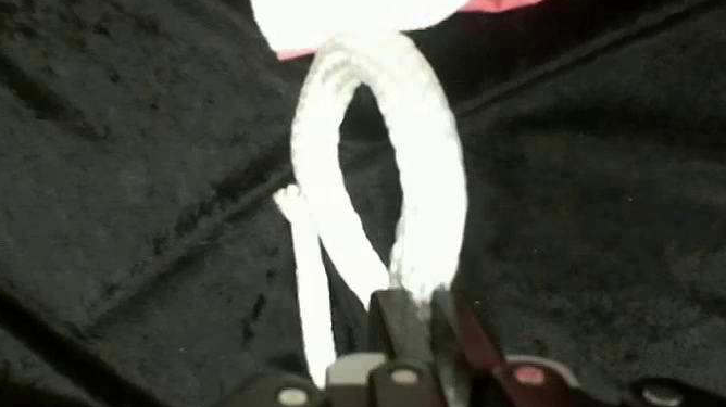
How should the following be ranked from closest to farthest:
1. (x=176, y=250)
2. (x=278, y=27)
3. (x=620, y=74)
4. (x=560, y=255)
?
(x=278, y=27)
(x=620, y=74)
(x=560, y=255)
(x=176, y=250)

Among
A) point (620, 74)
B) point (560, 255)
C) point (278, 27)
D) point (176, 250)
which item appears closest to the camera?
point (278, 27)

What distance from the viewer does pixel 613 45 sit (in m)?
0.33

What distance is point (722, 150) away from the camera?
0.33 m

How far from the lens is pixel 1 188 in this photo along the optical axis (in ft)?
1.24

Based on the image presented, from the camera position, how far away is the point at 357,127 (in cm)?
34.7

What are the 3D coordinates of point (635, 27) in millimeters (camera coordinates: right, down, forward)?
(102, -67, 319)

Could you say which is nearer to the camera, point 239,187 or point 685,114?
point 685,114

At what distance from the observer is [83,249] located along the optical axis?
1.247 ft

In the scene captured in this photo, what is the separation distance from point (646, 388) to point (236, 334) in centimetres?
27.7

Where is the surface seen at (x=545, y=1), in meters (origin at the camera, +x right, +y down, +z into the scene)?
(0.070, -0.079, 0.324)

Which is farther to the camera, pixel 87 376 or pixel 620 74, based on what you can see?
pixel 87 376

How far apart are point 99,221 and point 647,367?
25.8 cm

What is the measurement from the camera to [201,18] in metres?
0.34

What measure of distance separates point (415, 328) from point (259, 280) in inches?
9.02

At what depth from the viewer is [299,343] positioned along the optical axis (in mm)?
378

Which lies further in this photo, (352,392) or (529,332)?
(529,332)

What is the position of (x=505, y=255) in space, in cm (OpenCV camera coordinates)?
(6.1, 2.3, 35.4)

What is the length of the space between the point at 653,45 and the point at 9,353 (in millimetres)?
335

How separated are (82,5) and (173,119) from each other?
0.07 metres

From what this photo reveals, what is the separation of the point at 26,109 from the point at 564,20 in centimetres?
24.2

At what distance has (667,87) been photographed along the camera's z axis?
1.077 ft

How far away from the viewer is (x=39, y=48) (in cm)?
35.7
